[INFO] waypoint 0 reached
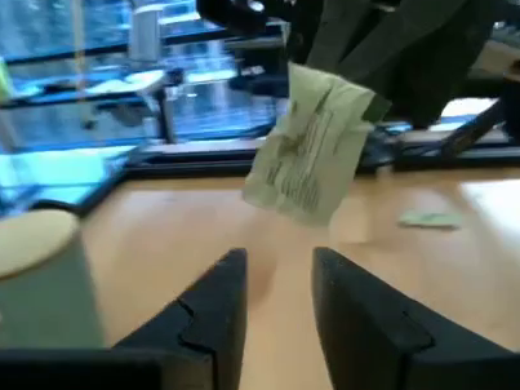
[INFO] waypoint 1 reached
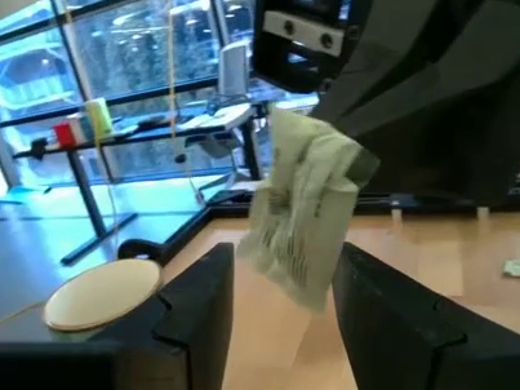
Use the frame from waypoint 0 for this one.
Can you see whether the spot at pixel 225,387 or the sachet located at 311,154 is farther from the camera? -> The sachet located at 311,154
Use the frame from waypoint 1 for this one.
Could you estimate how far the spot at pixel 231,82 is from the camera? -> 292.5 cm
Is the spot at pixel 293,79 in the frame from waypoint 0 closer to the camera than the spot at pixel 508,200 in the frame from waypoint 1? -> Yes
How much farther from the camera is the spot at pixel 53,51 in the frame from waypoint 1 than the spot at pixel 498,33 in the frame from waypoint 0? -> 373.2 cm
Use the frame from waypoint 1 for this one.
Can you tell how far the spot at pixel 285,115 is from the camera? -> 10.7 cm
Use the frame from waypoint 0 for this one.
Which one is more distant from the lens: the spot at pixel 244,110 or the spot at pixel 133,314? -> The spot at pixel 244,110
